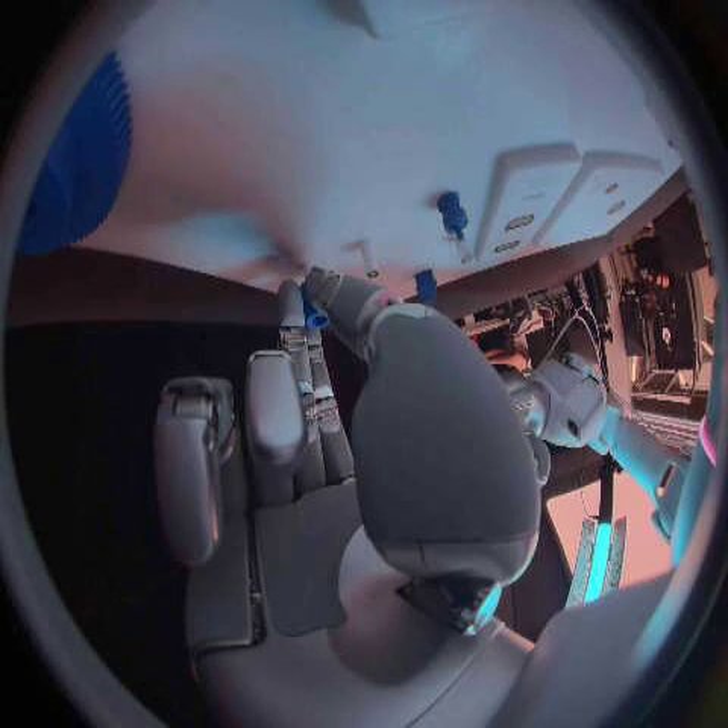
The distance between the lens and the point at (304, 200) is 7.8 centimetres.
The picture puts the point at (360, 235) at a depth of 11.5 centimetres.
Comparing the point at (278, 246) and the point at (358, 149), the more distant object is the point at (278, 246).
In camera coordinates, the point at (423, 238) has a depth of 13.2 centimetres.
